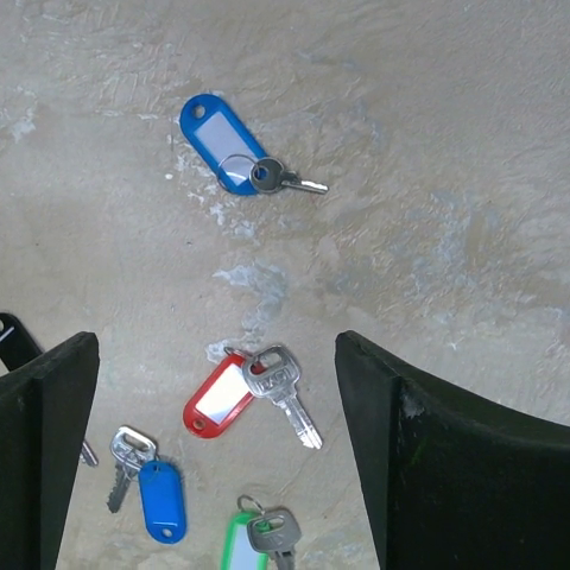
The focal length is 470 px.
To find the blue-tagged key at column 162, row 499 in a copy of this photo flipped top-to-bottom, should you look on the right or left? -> Left.
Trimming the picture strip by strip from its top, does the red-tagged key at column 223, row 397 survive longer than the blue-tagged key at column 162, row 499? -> No.
